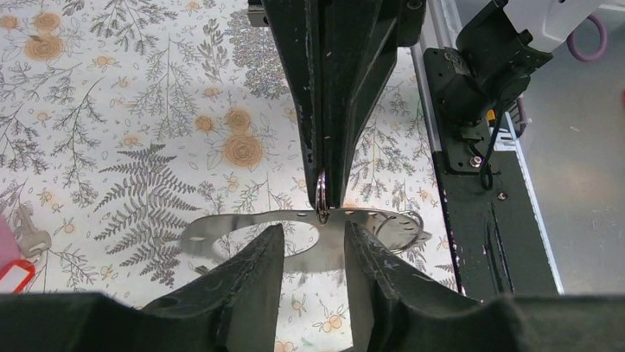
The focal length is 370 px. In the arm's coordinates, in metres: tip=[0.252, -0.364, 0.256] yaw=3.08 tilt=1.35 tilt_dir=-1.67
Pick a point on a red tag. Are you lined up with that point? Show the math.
Red tag: pixel (15, 276)
Going straight down, the gripper lands at: (274, 315)
Error right in the picture ≈ -0.233 m
Error up in the picture ≈ 0.026 m
Picture right, in the arm's axes = (cos(yaw), sin(yaw)) = (cos(3.08), sin(3.08)) = (-0.998, 0.062)
Picture up, in the arm's axes = (-sin(yaw), cos(yaw)) = (-0.062, -0.998)
Move = error right × picture right + error up × picture up = -0.233 × (-0.998, 0.062) + 0.026 × (-0.062, -0.998) = (0.231, -0.040) m
New position = tip + move = (0.252, -0.364) + (0.231, -0.040) = (0.483, -0.404) m
Distance to move = √(0.231² + (-0.040)²) = 0.234 m
Lined up (within 0.02 m)? 0.234 ≥ 0.02, so no
